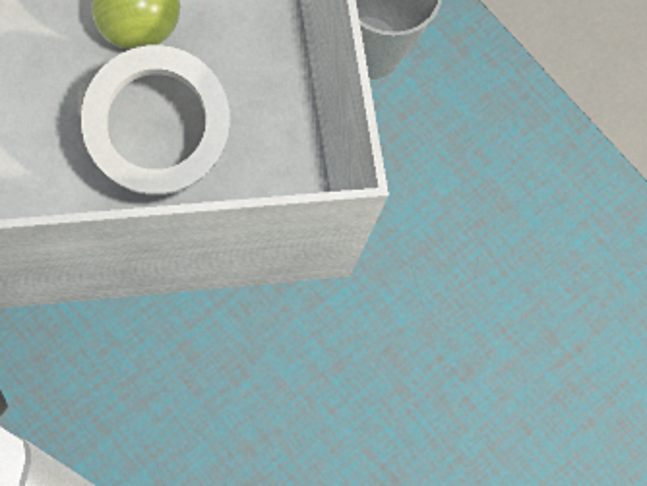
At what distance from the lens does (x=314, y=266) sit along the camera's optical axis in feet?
4.88

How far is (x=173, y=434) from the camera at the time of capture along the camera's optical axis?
1460mm

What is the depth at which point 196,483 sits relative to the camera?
1.45m

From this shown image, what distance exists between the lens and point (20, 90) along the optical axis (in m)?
1.53

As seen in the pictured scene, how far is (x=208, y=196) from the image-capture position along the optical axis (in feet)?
5.00

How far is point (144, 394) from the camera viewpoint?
146.7 centimetres

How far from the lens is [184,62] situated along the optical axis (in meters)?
1.47

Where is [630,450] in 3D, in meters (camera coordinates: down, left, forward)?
(0.156, -0.232, 1.507)

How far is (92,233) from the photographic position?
135.1 centimetres

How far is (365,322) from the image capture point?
4.960 ft

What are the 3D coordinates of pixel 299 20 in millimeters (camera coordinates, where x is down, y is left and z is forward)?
(-180, 20, 1590)
